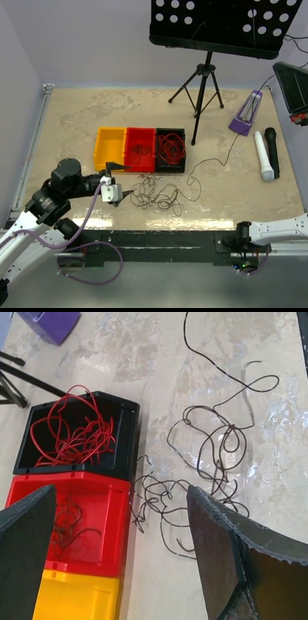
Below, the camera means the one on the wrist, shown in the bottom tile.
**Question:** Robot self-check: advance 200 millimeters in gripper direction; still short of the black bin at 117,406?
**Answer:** Yep

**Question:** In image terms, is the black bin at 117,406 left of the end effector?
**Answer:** Yep

